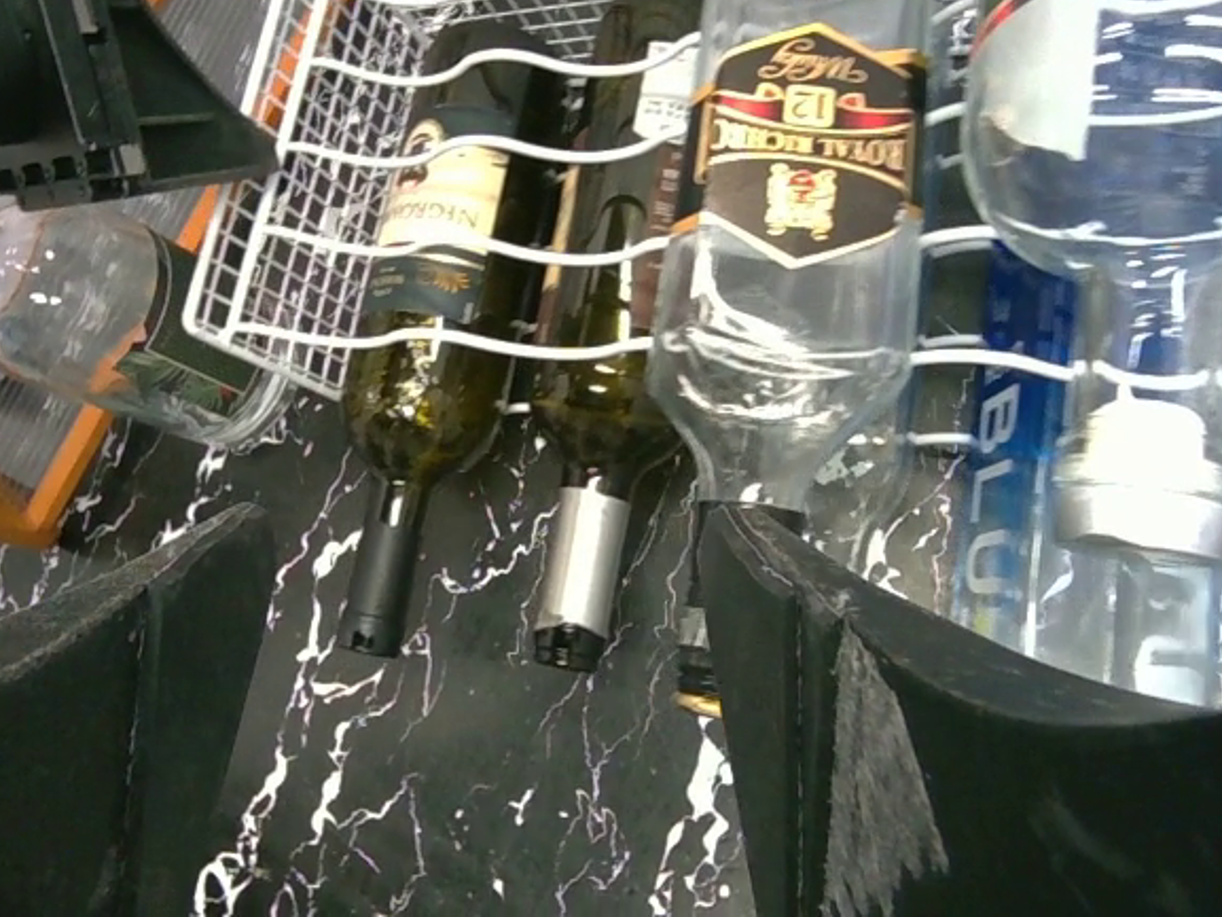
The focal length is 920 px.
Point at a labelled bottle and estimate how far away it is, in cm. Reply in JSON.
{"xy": [795, 259], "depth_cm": 24.1}
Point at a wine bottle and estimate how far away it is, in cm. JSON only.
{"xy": [420, 386], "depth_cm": 39.9}
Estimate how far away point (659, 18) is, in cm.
39.9
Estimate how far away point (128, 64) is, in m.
0.314
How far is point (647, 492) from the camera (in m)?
0.414
